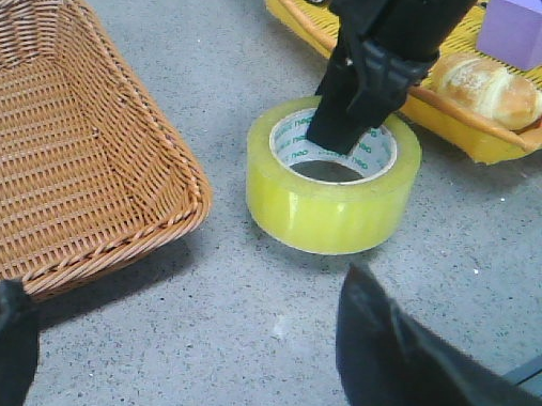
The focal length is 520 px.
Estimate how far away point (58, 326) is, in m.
0.35
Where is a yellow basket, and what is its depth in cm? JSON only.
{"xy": [491, 143], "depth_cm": 38.3}
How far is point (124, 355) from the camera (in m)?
0.34
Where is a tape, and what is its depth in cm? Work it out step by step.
Pixel: (318, 209)
Edges: (248, 159), (407, 197)
Span in the image = √((407 - 248)² + (197 - 159)²) = 163 px
Real span ≈ 10.4 cm
Distance = focal length × real span / span in the image = 520 × 10.4 / 163 = 33.2 cm
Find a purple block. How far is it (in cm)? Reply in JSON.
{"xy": [510, 36], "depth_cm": 51.4}
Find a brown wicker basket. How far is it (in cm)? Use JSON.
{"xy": [20, 156], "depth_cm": 43.6}
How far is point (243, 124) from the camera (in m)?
0.49
